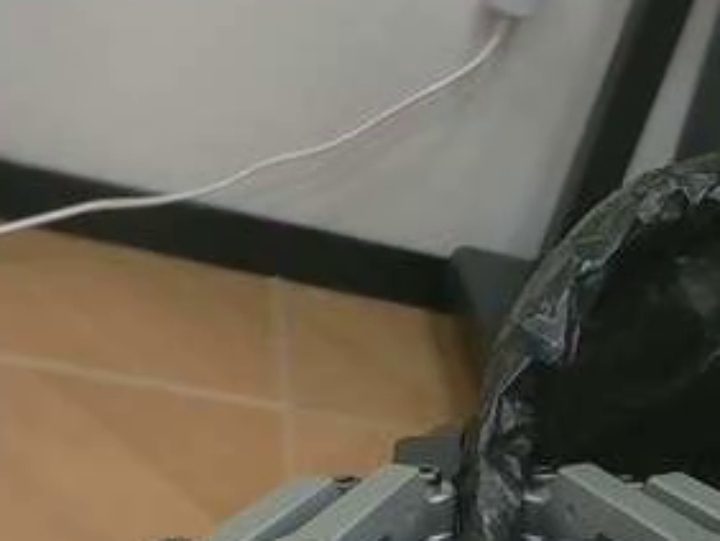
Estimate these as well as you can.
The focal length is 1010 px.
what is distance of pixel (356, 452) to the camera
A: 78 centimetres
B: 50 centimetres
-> A
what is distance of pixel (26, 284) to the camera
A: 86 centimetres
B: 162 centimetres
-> A
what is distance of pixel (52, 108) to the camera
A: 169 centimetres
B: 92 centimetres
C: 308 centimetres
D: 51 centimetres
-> B
